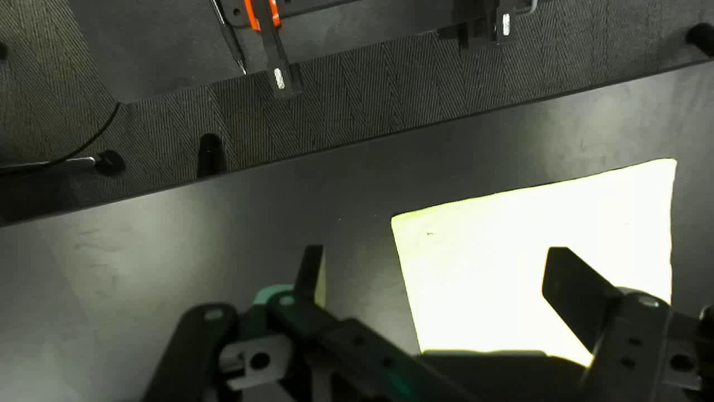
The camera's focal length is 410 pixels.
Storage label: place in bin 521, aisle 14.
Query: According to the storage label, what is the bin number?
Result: The bin number on the storage label is 521.
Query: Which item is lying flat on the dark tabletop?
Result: A pale yellow, cloth-like sheet.
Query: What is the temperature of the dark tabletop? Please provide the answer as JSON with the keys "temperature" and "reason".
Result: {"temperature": null, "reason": "The temperature of the tabletop cannot be determined from a photo."}
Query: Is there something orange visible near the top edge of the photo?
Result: Yes, an orange part is visible near the top edge of the photo.
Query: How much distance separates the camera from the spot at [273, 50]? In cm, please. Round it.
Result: 43 centimetres
